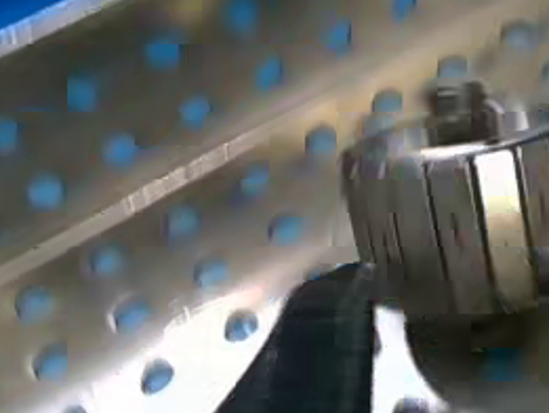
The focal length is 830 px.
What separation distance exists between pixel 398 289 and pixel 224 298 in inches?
1.45

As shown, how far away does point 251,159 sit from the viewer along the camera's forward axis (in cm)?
15.8

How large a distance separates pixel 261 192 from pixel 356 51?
35mm

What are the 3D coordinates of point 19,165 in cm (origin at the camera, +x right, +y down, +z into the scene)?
(-4.4, -0.7, 15.3)

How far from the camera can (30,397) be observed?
140 millimetres

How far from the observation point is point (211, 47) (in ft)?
0.504

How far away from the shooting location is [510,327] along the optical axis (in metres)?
0.126

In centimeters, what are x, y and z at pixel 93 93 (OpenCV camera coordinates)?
(-3.1, -2.0, 15.1)

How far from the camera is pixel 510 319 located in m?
0.128

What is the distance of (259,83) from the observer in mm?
160

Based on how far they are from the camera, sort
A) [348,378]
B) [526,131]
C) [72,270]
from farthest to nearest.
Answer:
[72,270] > [526,131] > [348,378]

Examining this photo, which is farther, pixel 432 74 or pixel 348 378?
pixel 432 74

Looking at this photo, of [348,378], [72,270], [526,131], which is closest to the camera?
[348,378]

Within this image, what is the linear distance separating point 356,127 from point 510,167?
53 mm

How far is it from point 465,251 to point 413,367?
1.00 inches

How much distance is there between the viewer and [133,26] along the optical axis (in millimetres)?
146

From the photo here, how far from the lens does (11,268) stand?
0.513ft

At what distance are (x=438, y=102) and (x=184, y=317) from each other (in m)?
0.057

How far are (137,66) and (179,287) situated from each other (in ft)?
0.130

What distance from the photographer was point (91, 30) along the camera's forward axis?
0.144 metres

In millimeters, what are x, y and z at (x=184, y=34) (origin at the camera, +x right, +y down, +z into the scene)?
(-16, -30, 150)

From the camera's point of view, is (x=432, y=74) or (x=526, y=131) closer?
(x=526, y=131)

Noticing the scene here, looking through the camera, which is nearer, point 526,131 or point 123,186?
point 526,131
